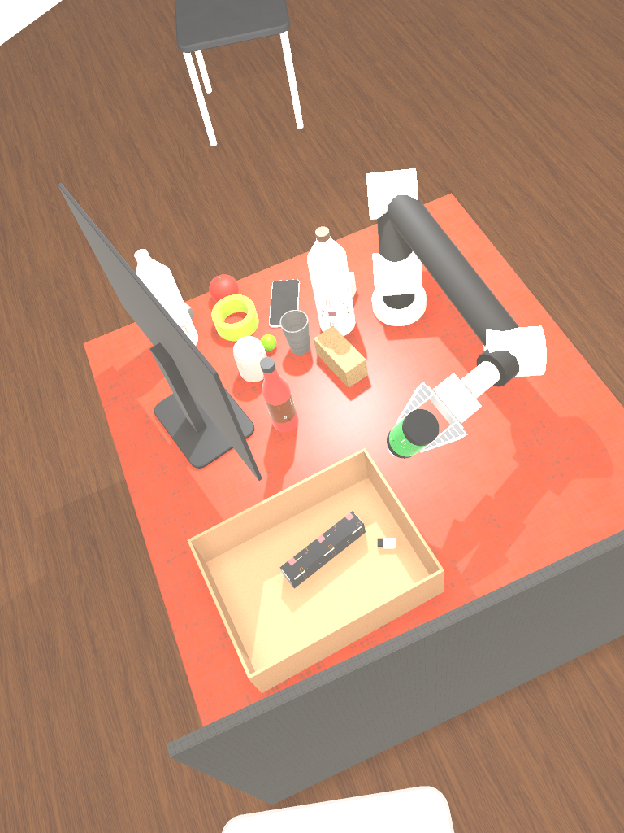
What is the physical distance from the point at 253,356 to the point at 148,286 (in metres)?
0.280

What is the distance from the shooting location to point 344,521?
1521 millimetres

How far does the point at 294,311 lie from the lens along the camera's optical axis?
69.51 inches

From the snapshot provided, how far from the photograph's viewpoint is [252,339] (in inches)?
68.61

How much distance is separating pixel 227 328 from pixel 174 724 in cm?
105.8

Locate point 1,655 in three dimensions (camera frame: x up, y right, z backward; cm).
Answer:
(-68.7, -89.6, -215.6)

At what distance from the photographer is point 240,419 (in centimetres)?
173.4

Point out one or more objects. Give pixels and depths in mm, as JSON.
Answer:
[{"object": "ball", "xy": [268, 342], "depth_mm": 1809}, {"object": "bottle", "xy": [413, 433], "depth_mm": 1340}]

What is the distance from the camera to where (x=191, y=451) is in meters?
1.707

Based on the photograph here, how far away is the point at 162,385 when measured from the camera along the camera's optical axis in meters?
1.829

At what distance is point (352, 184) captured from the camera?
298.3cm

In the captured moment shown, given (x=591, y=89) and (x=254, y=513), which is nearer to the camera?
(x=254, y=513)

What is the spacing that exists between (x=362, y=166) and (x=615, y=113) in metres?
1.027

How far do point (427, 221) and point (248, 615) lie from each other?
2.983 feet

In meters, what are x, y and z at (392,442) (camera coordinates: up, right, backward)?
(-0.048, 0.151, -1.410)

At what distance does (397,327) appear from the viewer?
1.824 meters

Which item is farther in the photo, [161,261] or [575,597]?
[161,261]

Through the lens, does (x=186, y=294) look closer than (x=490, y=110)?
Yes
